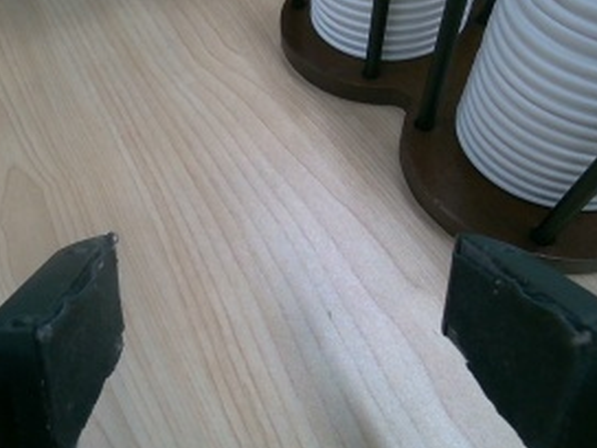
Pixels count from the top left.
the depth at point column 343, row 14?
A) 105 millimetres B) 217 millimetres

B

What's the distance from my viewpoint to point column 510, row 183?
A) 185 millimetres B) 23 millimetres C) 92 millimetres D) 46 millimetres

A

Which one is more in the foreground, point column 246, row 396 or point column 47, row 157?
A) point column 47, row 157 B) point column 246, row 396

B

How far into the scene is point column 393, row 383, counting from the camera?
A) 478 millimetres B) 163 millimetres C) 279 millimetres

B

Quick one: depth of point column 53, row 361?
A) 112 millimetres B) 63 millimetres

B

Depth estimate for point column 413, row 77, please.
A) 433 millimetres B) 224 millimetres

B

